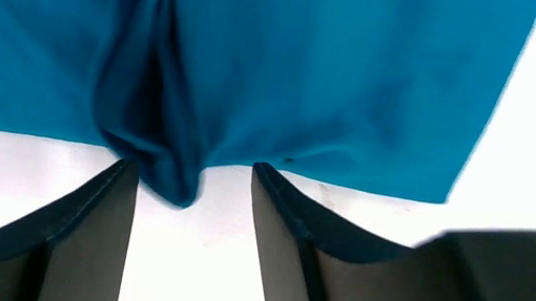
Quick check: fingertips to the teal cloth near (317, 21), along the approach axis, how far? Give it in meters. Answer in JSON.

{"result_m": 0.052}

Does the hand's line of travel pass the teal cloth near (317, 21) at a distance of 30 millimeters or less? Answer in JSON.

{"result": false}

